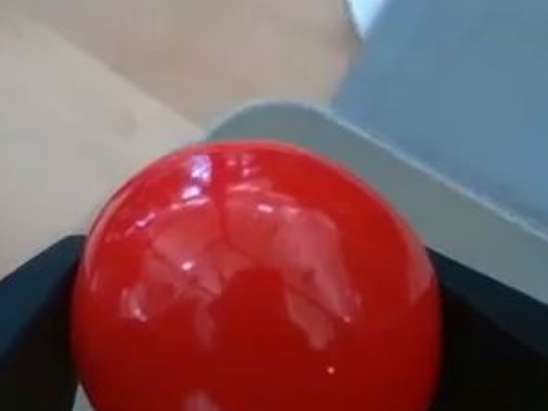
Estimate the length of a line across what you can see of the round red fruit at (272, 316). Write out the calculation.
True span ≈ 5.0 cm
Endpoints: (72, 316), (439, 316)
Span in the image = 439 - 72 = 367 px
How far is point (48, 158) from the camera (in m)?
0.282
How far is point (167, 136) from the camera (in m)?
0.272
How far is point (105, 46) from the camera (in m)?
0.308
